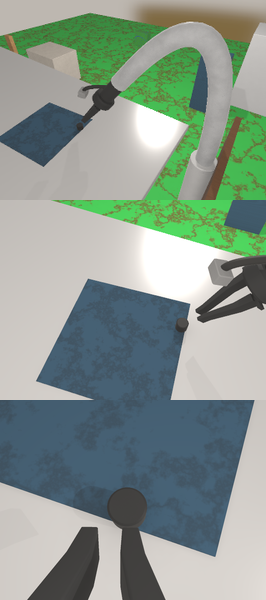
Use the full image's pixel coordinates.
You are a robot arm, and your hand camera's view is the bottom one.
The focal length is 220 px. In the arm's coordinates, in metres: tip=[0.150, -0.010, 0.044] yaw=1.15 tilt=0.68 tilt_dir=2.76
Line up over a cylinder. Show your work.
Cylinder: pixel (127, 508)
Where the gripper would land if it went straight down: (120, 549)
Gap right in the image ~ 0.006 m
Gap up in the image ~ 0.026 m
Image right, in the arm's axes = (cos(yaw), sin(yaw)) = (cos(1.15), sin(1.15)) = (0.408, 0.913)
Image up, in the arm's axes = (-sin(yaw), cos(yaw)) = (-0.913, 0.408)
Move = gap right * image right + gap up * image up = 0.006 * (0.408, 0.913) + 0.026 * (-0.913, 0.408) = (-0.021, 0.016) m
Target = tip + move = (0.150, -0.010) + (-0.021, 0.016) = (0.129, 0.006) m
Length of the move = sqrt((-0.021)**2 + 0.016**2) = 0.026 m
Lined up before the move (within 0.02 m)? 0.026 >= 0.02, so no
